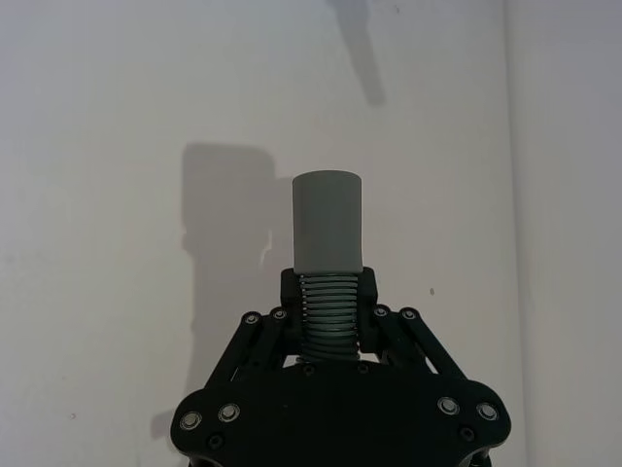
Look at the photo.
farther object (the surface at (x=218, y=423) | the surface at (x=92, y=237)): The surface at (x=92, y=237).
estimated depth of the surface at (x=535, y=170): 15.9 inches.
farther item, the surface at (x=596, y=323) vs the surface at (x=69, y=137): The surface at (x=596, y=323).
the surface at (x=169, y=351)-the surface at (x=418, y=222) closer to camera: The surface at (x=169, y=351).
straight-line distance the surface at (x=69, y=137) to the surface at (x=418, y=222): 9.3 inches.
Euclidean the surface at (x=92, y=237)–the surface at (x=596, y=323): 17.7 inches.
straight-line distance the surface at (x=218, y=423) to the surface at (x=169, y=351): 4.5 inches.
